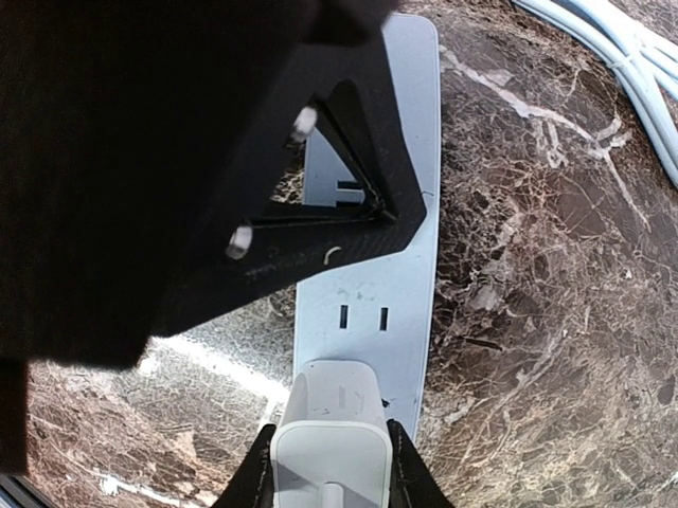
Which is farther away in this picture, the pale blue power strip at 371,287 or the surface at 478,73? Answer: The surface at 478,73
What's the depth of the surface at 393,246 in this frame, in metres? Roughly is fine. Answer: 0.10 metres
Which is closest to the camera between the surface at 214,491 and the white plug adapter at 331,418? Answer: The white plug adapter at 331,418
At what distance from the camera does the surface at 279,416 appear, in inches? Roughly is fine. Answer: 6 inches
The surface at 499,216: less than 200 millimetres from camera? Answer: Yes
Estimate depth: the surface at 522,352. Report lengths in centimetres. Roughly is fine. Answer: 14 centimetres
